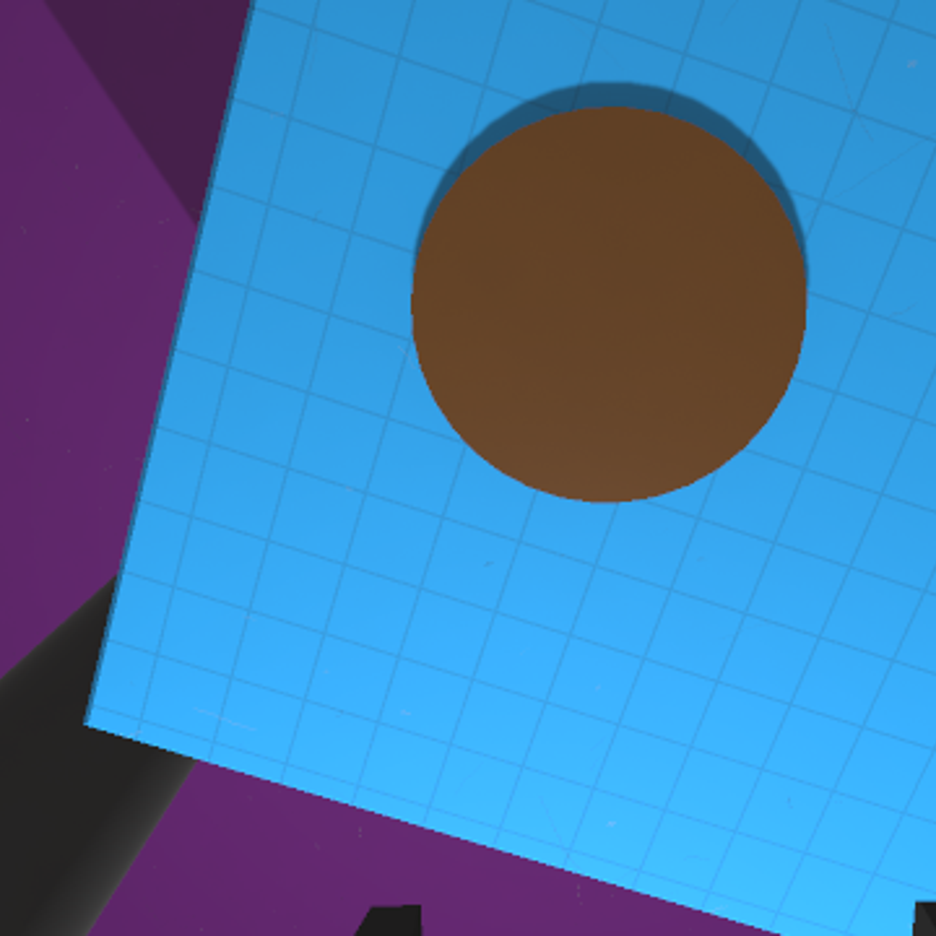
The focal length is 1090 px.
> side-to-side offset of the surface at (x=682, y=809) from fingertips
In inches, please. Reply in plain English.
The left/right gap between the gripper fingers and the surface at (x=682, y=809) measures 1.1 in to the right.
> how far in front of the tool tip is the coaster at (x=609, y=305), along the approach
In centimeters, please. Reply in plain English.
The remaining forward travel before the fingers are even with the coaster at (x=609, y=305) is 19.2 cm.
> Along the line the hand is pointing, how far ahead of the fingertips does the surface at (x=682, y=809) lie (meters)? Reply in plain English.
The fingertips would draw level with the surface at (x=682, y=809) after a forward move of 0.193 m.
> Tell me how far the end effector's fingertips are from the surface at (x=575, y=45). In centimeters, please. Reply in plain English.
Distance from the claw tips to the surface at (x=575, y=45) is estimated at 22.0 cm.
